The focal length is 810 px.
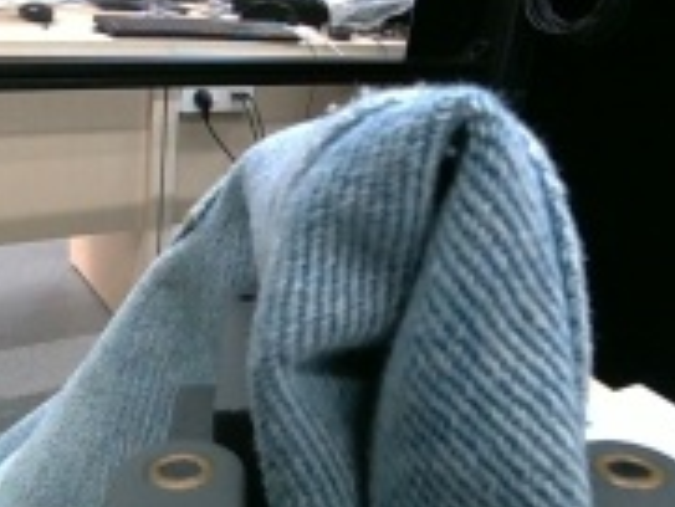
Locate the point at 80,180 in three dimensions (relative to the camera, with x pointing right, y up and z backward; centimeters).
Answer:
(-55.9, 15.7, -173.4)

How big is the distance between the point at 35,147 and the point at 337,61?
68.0 centimetres

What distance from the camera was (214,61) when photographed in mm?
1282

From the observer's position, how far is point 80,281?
92.47 inches

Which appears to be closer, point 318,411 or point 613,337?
point 318,411

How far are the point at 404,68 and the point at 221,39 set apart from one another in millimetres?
494

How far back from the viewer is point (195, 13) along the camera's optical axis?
2.010 metres

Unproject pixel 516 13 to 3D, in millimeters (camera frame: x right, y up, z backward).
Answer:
(311, 421, -1461)

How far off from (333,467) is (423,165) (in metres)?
0.028

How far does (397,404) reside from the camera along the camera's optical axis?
0.232 ft

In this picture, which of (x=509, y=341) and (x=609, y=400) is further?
(x=609, y=400)

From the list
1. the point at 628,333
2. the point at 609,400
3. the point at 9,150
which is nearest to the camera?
the point at 609,400

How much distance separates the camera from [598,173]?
147.3 centimetres

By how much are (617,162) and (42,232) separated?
1.172 metres

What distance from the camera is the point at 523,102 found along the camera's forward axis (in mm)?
1552

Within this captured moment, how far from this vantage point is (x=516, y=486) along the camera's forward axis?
66mm

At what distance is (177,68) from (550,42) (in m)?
0.687

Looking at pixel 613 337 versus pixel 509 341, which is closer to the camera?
pixel 509 341

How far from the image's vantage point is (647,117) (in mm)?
1379

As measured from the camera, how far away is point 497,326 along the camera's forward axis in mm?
68

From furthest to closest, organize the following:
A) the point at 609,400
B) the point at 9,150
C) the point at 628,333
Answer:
the point at 9,150
the point at 628,333
the point at 609,400

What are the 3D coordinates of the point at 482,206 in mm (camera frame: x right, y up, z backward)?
(12, 4, -69)

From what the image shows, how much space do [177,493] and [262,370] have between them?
0.044 feet
